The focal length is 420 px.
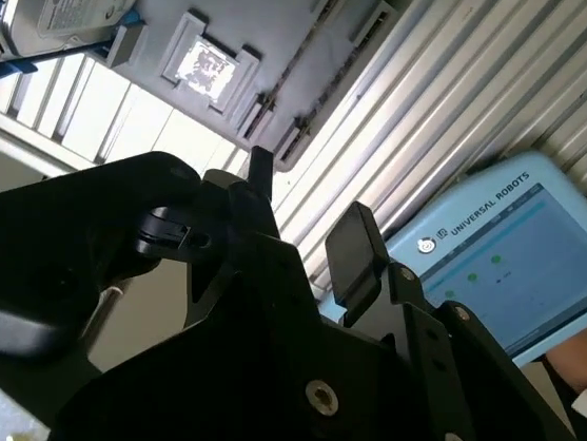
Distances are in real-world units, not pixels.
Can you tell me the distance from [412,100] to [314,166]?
3.97 inches

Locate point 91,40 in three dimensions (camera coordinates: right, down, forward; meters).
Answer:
(-0.133, -0.118, 0.268)

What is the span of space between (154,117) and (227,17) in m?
0.11

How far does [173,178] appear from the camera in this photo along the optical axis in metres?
0.10

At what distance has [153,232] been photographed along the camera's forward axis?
9.6 centimetres

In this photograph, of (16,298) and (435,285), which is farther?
(435,285)

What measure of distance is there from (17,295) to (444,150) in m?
0.36

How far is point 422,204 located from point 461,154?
58 mm

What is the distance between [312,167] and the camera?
380 millimetres

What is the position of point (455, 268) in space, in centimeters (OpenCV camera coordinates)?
(15.5, 4.6, 39.9)

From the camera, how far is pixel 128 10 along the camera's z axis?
11.59 inches

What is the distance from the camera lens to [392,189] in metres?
0.39

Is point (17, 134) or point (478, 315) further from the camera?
point (478, 315)

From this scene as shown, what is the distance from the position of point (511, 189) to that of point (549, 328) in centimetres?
18.1

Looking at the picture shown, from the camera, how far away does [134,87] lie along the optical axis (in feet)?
1.12

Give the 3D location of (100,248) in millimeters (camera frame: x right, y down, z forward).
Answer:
(-38, 5, 82)

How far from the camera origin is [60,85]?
34.3cm

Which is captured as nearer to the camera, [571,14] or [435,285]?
[571,14]

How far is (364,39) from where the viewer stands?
1.013ft

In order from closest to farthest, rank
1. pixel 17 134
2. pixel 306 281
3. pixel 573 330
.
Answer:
pixel 306 281 → pixel 17 134 → pixel 573 330

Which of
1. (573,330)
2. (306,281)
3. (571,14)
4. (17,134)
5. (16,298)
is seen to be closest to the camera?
(16,298)

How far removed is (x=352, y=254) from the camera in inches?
5.38

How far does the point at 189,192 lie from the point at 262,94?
25.3cm
